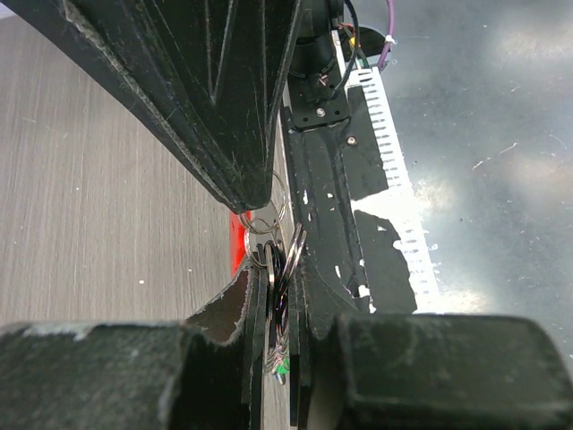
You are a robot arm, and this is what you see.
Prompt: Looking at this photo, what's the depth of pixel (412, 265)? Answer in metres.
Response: 0.367 m from the camera.

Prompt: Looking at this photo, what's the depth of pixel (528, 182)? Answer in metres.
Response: 0.373 m from the camera.

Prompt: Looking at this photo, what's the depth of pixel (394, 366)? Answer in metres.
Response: 0.031 m from the camera.

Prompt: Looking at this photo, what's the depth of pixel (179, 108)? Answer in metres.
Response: 0.080 m from the camera.

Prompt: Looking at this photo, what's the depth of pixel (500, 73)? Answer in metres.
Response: 0.418 m from the camera.

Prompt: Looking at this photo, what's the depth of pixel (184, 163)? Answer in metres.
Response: 0.100 m from the camera.

